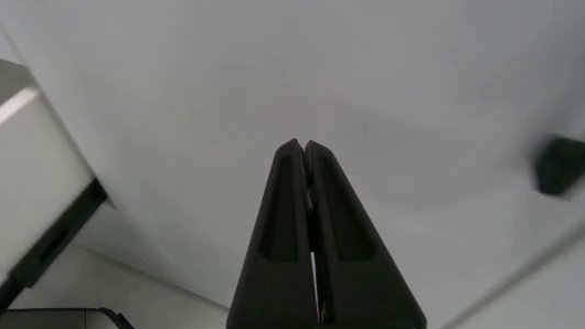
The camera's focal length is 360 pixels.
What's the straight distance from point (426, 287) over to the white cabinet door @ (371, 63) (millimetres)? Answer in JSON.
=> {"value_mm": 204}
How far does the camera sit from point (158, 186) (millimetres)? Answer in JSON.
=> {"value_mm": 338}
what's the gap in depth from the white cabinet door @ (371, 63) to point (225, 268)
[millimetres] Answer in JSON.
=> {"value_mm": 268}
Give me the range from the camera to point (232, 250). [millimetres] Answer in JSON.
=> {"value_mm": 383}
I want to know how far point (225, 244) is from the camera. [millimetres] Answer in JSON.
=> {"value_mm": 377}
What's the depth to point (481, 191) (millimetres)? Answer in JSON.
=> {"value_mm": 196}
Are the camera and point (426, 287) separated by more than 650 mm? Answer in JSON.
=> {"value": false}
